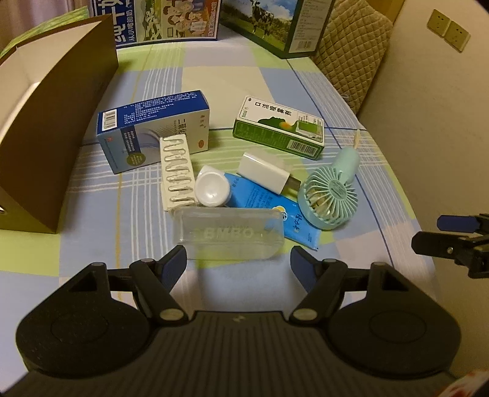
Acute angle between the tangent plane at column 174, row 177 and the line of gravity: 82 deg
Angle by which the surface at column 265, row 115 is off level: 1 deg
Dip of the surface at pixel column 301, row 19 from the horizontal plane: 89 deg
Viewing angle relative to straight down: 31 deg
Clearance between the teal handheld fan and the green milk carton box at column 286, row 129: 0.7 inches
